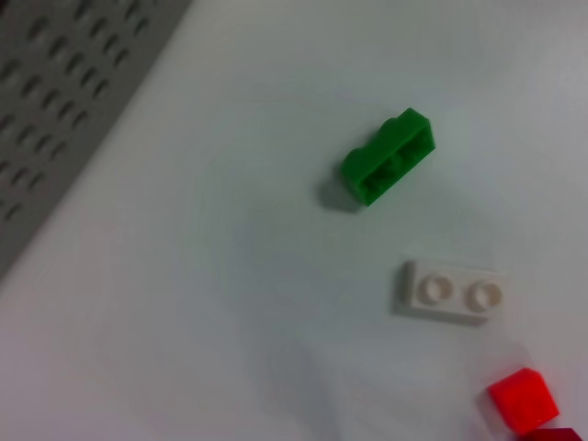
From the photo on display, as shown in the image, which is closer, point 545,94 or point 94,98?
point 94,98

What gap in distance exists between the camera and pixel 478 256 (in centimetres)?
19.3

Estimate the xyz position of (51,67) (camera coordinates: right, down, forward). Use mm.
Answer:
(-50, -33, 121)

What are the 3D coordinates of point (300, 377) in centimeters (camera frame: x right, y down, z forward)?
(0.4, 5.1, 18.9)

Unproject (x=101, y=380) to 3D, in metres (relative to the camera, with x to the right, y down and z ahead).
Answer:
(-0.061, 0.051, 0.185)

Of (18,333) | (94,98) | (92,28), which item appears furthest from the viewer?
(18,333)

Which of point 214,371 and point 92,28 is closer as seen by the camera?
point 92,28

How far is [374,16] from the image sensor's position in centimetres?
19.6

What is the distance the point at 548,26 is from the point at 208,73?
120mm

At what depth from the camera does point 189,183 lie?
0.190 metres

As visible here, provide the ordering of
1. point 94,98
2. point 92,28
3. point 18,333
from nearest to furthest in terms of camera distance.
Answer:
1. point 92,28
2. point 94,98
3. point 18,333

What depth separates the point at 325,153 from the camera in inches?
7.57

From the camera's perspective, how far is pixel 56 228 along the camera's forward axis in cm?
18.7

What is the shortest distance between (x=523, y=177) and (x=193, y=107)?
11.6 cm

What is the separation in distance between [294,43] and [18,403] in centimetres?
15.1

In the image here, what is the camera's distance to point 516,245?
19.4 cm

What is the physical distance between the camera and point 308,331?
0.622ft

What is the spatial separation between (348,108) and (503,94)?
54 millimetres

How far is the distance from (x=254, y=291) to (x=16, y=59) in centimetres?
10.6

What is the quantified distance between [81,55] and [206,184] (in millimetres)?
69

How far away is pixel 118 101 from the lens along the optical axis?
0.539 feet

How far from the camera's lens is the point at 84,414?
0.185 meters

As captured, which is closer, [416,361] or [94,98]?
[94,98]
